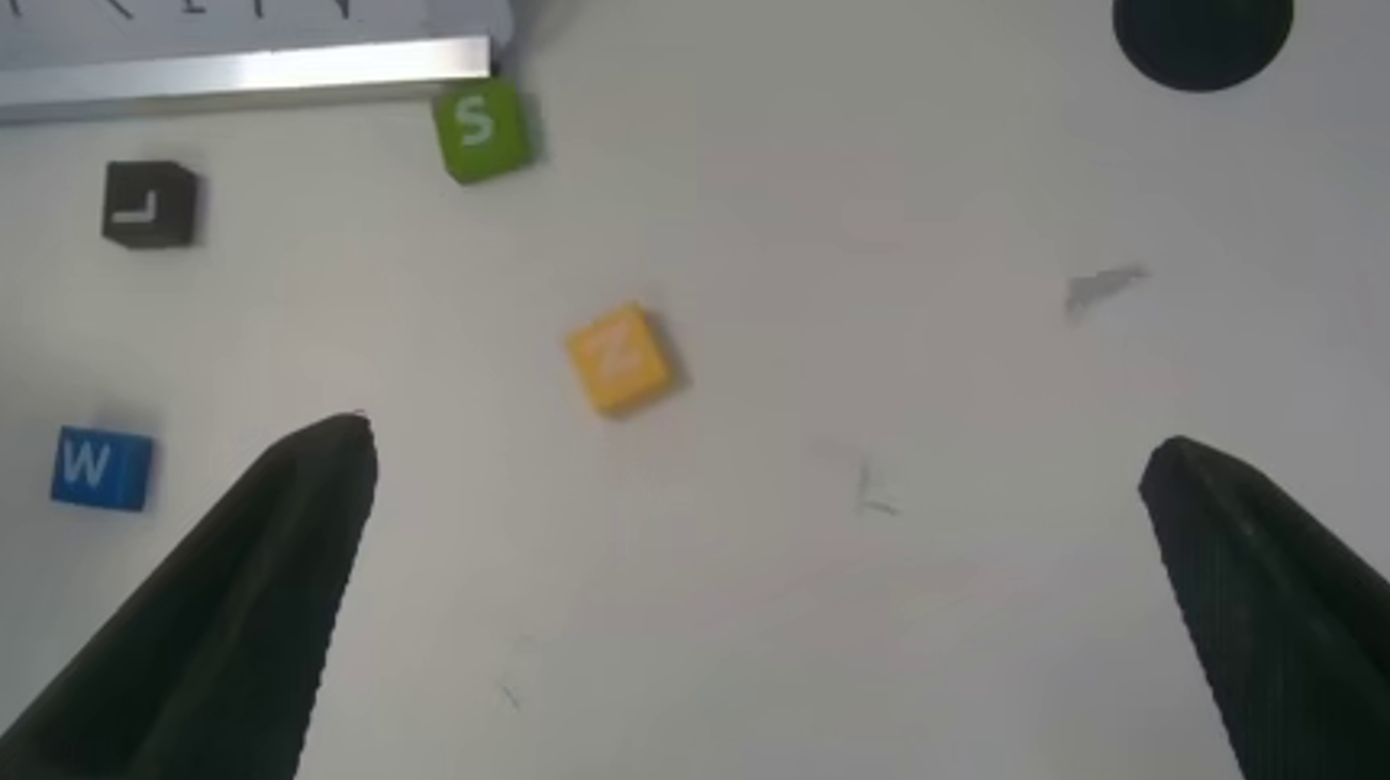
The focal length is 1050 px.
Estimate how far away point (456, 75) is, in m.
0.38
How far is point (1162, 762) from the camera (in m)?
0.34
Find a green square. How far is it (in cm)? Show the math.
Location: (478, 114)
Endpoints: (472, 81), (492, 176)
Size in the image = √((492 - 472)² + (176 - 81)²) = 97 px
Physical size ≈ 3.5 cm
Depth = focal length × physical size / size in the image = 1050 × 3.5 / 97 = 37.9 cm
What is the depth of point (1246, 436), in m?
0.35
